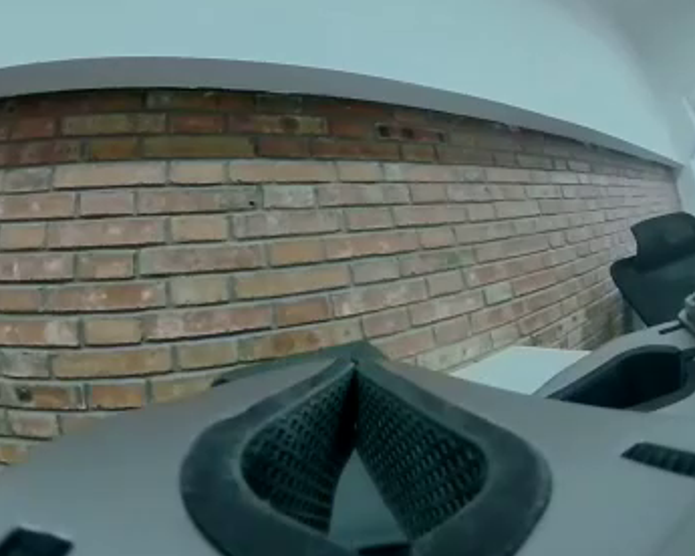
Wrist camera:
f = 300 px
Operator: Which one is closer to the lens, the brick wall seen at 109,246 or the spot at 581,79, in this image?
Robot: the brick wall seen at 109,246
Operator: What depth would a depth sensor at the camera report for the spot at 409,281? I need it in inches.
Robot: 28.2 inches
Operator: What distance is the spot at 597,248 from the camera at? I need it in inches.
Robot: 42.8 inches
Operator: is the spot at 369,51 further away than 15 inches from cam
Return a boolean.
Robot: true
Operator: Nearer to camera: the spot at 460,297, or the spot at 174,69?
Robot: the spot at 174,69
